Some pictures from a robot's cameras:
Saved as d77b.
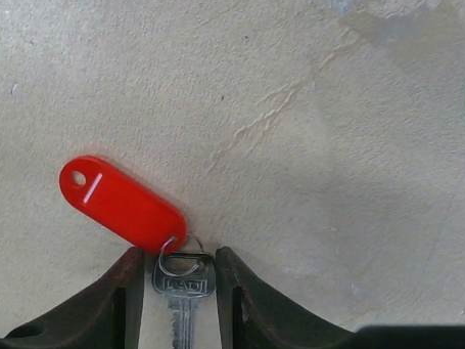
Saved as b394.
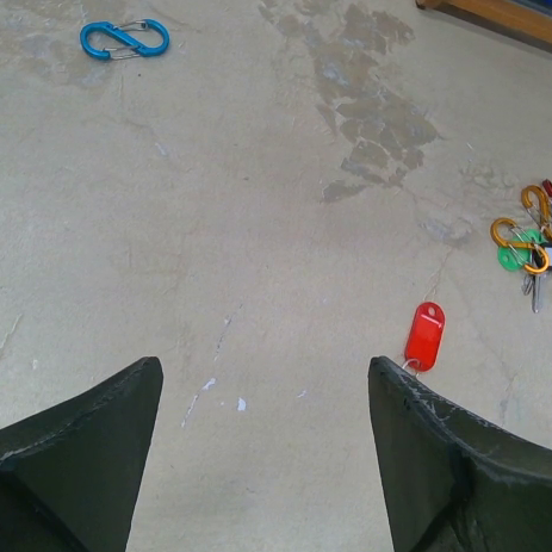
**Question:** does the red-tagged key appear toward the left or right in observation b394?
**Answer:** right

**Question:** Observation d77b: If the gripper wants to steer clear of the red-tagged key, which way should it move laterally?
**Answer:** right

